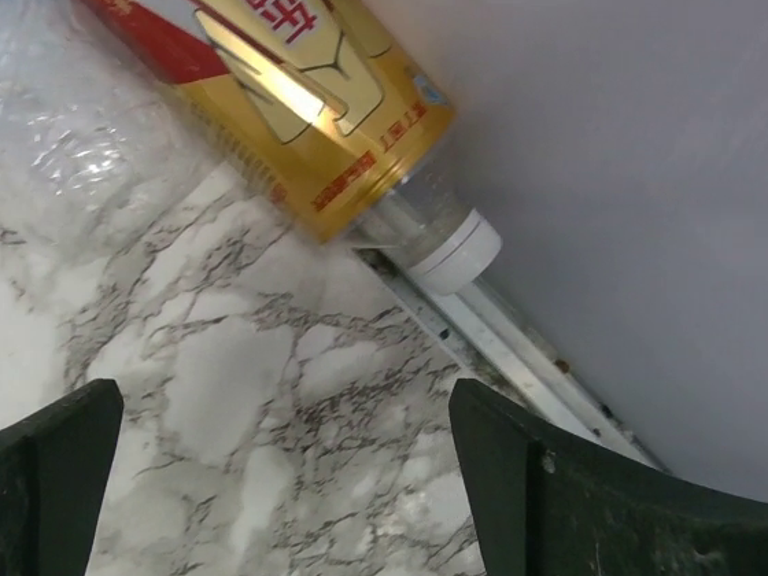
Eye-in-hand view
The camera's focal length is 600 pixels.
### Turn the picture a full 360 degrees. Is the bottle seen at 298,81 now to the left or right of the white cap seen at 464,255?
left

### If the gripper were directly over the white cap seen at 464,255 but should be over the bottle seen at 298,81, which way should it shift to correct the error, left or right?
left

